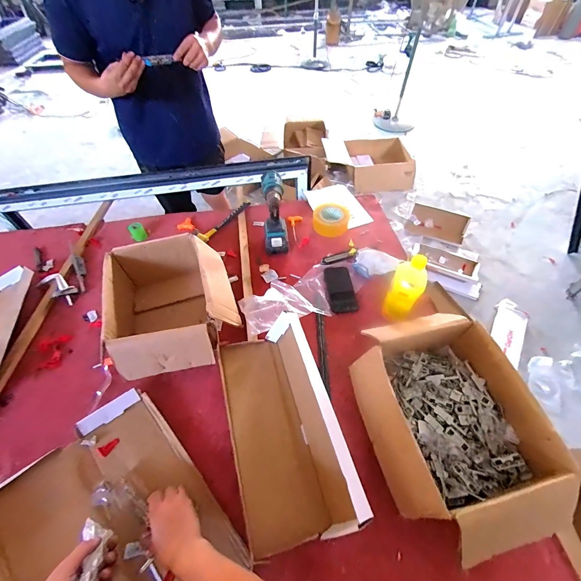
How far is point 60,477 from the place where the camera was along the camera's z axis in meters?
0.56

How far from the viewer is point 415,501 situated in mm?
459

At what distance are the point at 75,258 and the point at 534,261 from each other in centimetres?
281.0

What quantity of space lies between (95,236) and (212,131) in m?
0.74

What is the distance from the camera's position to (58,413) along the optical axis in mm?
695

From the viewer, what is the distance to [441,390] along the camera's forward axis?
2.000 ft

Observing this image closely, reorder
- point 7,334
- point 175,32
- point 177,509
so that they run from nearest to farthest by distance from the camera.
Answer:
point 177,509 → point 7,334 → point 175,32

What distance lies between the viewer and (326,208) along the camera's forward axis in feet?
3.40

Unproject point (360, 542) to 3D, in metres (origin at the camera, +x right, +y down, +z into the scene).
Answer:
(0.128, 0.463, 0.520)

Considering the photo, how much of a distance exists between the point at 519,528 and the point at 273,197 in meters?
0.82

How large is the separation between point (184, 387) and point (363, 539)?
0.49 metres

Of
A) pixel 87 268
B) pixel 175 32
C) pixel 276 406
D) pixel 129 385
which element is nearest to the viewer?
pixel 276 406

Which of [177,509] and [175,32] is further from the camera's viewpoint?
[175,32]

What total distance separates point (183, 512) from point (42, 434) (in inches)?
16.93

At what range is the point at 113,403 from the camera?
635mm

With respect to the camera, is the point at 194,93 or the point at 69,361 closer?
the point at 69,361

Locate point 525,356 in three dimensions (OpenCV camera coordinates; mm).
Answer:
(1386, 390, 1674)

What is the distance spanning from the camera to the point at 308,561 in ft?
1.67

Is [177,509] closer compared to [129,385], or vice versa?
[177,509]

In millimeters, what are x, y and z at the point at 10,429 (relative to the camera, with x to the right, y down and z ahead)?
(-669, 331, 677)

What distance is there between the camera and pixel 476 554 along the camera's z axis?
44.7 cm

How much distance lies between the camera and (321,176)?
231.9 centimetres

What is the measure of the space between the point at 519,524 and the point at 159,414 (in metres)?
0.71
